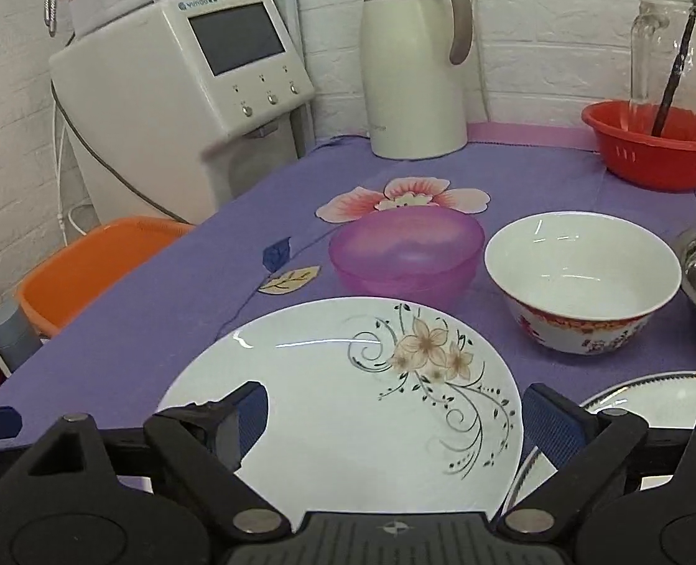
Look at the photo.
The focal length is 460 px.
<question>What's the camera-distance offset of the spot at (x=288, y=31) beyond the spot at (x=454, y=105)? Answer in a sentence.</question>
<answer>The depth gap between the spot at (x=454, y=105) and the farther spot at (x=288, y=31) is 13 cm.</answer>
<question>Which has the larger distance to the camera, the spot at (x=385, y=309) or the spot at (x=159, y=449)? Answer in a sentence.</question>
<answer>Of the two, the spot at (x=385, y=309) and the spot at (x=159, y=449), the farther is the spot at (x=385, y=309).</answer>
<question>Compare the spot at (x=208, y=104) with the spot at (x=305, y=366): which one is closer to the camera? Answer in a sentence.</question>
<answer>Comparing how far the spot at (x=208, y=104) and the spot at (x=305, y=366) are from the camera, the nearer is the spot at (x=305, y=366).</answer>
<question>Tell me the distance from the camera to the spot at (x=289, y=265). Answer in a sentence.</question>
<answer>The spot at (x=289, y=265) has a depth from the camera of 39 cm.</answer>
<question>The spot at (x=385, y=309) and the spot at (x=288, y=31): distance? Reply in plain English.</question>
<answer>Straight-line distance, the spot at (x=385, y=309) to the spot at (x=288, y=31): 59 cm.</answer>
